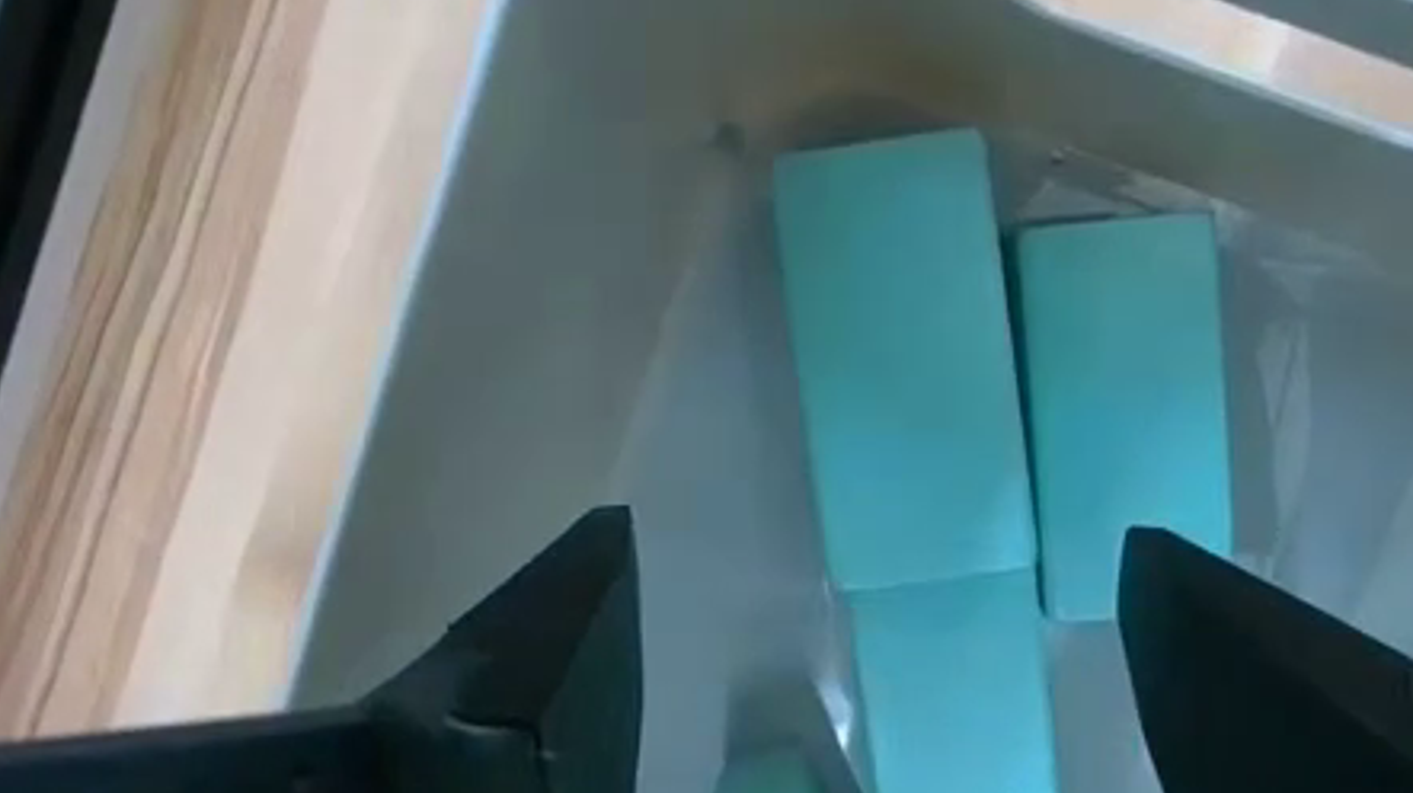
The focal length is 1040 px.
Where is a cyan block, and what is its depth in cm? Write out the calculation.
Pixel: (883, 203)
Edge pixels: (874, 141), (932, 575)
Span in pixels = sqrt((932 - 874)**2 + (575 - 141)**2) = 438 px
True span ~ 5.9 cm
Depth = focal length * true span / span in pixels = 1040 * 5.9 / 438 = 14.0 cm
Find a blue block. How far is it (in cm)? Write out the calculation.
Pixel: (947, 634)
Edge pixels: (872, 760), (1053, 740)
Span in pixels = sqrt((1053 - 872)**2 + (760 - 740)**2) = 182 px
True span ~ 2.8 cm
Depth = focal length * true span / span in pixels = 1040 * 2.8 / 182 = 16.0 cm
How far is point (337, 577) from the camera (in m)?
0.10
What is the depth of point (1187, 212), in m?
0.15
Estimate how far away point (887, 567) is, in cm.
14.4
